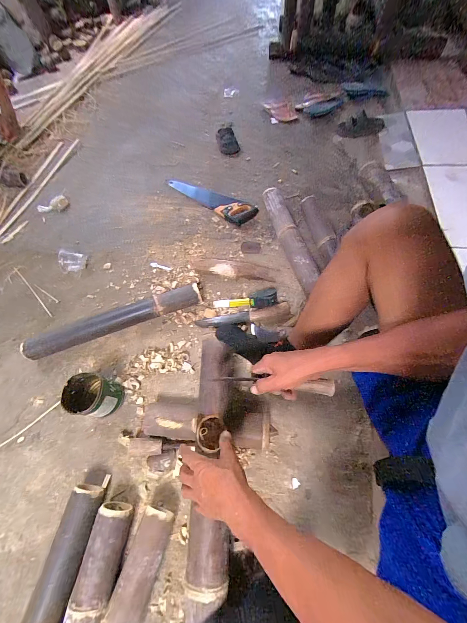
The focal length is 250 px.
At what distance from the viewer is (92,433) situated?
0.65 meters

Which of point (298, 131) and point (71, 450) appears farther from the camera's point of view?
point (298, 131)

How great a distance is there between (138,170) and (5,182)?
1.874ft

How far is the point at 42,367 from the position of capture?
0.73 metres

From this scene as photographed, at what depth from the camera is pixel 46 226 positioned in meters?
1.00

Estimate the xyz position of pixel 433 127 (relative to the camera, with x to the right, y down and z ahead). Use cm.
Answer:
(92.3, -84.5, 117.3)

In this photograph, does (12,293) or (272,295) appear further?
(12,293)

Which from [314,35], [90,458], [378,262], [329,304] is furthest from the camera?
[314,35]

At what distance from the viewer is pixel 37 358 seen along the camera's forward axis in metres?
0.73

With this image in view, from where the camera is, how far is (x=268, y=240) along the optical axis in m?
0.91

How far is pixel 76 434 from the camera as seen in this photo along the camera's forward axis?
646 mm

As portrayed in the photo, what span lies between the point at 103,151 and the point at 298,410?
140.6 cm

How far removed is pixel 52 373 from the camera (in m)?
0.73

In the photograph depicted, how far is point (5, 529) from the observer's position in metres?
0.56

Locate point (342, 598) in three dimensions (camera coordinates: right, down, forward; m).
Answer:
(0.101, 0.266, 0.232)

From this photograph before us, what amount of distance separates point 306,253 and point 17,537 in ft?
3.38

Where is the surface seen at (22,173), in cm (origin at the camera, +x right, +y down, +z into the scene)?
(-95.5, -62.5, 112.8)

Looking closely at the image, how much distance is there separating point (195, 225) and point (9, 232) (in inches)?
30.06

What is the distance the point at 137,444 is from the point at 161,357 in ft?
0.73

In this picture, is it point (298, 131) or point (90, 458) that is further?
point (298, 131)

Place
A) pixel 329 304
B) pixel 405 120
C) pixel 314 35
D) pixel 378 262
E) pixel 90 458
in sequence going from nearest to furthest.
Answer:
1. pixel 378 262
2. pixel 329 304
3. pixel 90 458
4. pixel 314 35
5. pixel 405 120

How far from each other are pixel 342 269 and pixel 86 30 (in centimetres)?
203.8

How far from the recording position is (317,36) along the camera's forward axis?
2.582 ft
